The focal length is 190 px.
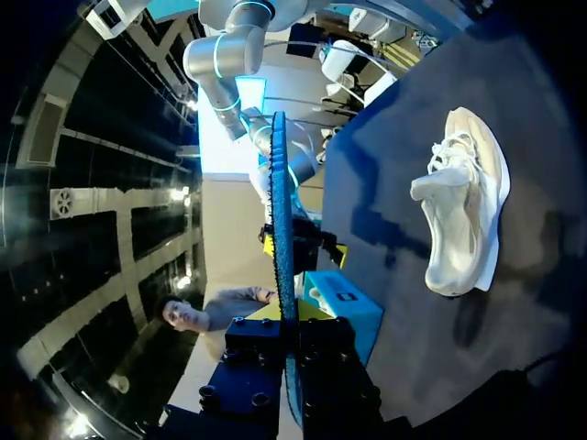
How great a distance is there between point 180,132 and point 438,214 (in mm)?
6126

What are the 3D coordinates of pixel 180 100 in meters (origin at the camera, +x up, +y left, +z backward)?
(3.536, 3.179, -4.003)

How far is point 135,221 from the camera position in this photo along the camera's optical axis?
3.38 m

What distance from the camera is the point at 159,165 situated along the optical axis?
3.98 meters

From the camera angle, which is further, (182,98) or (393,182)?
(182,98)

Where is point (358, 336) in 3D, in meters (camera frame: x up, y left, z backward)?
(-0.299, -0.176, -0.433)

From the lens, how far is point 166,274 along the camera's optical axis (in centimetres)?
463.4

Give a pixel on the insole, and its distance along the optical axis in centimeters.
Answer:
(283, 237), 7.6 centimeters

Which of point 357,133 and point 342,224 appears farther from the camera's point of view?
point 342,224

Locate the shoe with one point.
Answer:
(462, 207)

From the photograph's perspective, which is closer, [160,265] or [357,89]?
[357,89]

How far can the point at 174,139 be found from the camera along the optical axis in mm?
4355

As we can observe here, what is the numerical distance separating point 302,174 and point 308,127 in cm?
197.4

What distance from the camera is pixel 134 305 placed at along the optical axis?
3.16m

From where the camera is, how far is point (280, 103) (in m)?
1.98

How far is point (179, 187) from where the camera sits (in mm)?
5067

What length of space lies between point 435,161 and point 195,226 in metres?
6.67

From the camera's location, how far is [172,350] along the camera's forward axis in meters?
3.89

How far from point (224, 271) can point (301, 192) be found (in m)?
1.52
